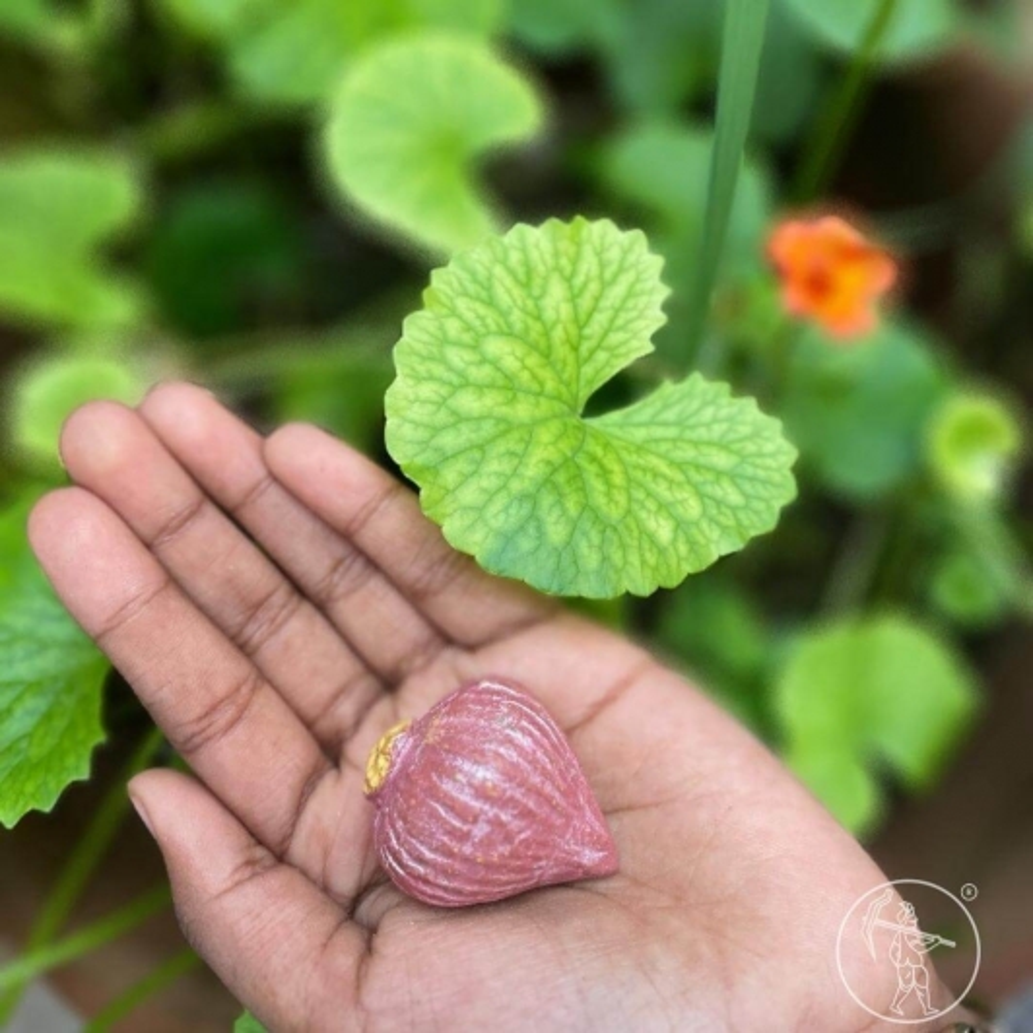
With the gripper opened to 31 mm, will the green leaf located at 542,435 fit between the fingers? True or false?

False.

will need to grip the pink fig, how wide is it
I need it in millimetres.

42 mm.

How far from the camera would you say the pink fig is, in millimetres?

324 mm.

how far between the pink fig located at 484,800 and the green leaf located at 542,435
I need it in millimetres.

68 mm.

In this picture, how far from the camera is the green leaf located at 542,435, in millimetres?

328 mm.

